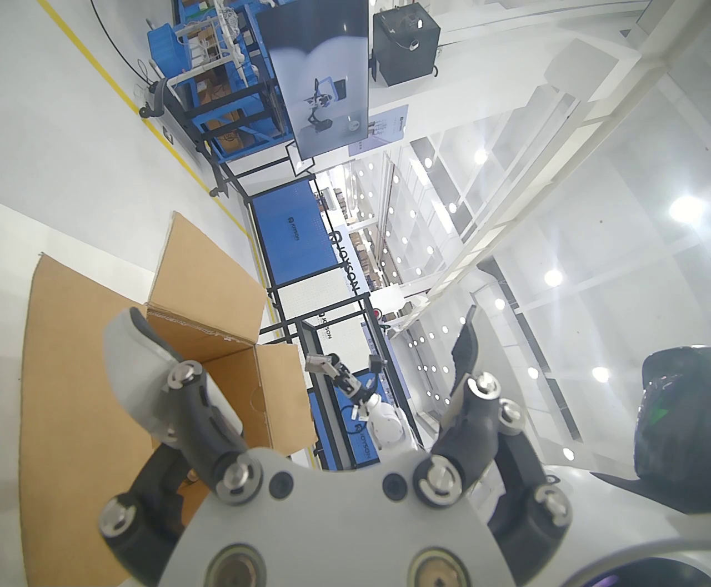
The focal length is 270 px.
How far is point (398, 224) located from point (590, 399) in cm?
468.1

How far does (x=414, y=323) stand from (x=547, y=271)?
9.389ft

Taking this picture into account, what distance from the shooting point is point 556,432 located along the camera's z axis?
4568mm

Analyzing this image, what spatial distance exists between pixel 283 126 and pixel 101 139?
1758 millimetres

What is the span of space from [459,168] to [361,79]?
323.9 centimetres

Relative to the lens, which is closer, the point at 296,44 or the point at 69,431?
the point at 69,431

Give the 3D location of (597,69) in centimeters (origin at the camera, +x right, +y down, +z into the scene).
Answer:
(293.7, -260.2, 264.1)

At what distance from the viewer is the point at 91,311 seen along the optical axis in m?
0.20

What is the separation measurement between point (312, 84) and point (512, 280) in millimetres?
4916

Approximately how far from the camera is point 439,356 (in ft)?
19.87

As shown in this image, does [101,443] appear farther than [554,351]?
No

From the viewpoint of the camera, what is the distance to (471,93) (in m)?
3.40

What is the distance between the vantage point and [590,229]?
379.8 centimetres

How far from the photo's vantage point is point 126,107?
1.60 meters

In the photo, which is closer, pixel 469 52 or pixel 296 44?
pixel 296 44

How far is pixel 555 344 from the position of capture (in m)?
4.50

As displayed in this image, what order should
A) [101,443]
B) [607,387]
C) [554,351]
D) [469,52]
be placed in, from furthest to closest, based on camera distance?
1. [554,351]
2. [607,387]
3. [469,52]
4. [101,443]

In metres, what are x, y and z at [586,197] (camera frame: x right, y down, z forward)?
(3.772, -1.538, 3.833)

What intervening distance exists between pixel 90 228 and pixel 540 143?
5441mm

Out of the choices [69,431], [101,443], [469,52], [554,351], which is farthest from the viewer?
[554,351]

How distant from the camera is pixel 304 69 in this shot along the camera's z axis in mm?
2040

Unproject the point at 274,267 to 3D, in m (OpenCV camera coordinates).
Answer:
(-0.866, -0.409, 3.509)

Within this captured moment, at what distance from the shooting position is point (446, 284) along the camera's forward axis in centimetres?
611.4
